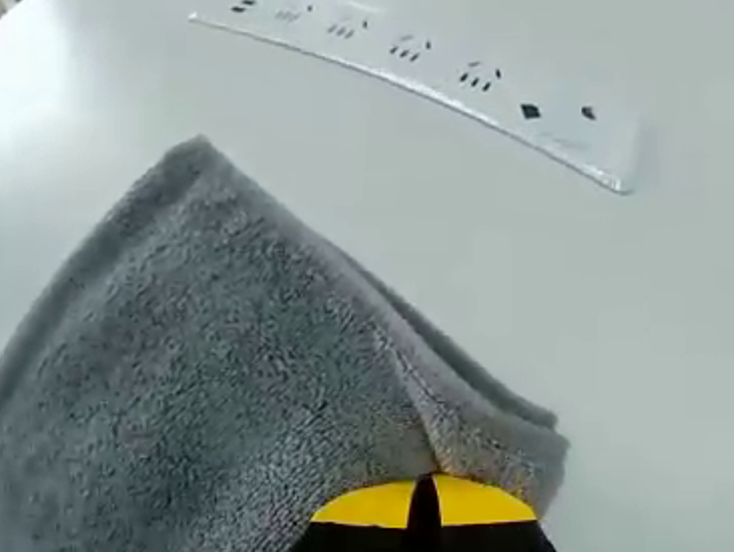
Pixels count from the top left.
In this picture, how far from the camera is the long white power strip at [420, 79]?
Looks like 193 millimeters.
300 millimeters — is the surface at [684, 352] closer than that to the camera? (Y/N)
Y
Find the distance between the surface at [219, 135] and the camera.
Roughly 181 millimeters.
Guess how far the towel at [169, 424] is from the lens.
Approximately 114 millimeters.
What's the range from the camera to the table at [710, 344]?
Depth: 130 millimeters.
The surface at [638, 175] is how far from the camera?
It's roughly 166 millimeters from the lens.
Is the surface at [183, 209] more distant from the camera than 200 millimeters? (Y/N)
N
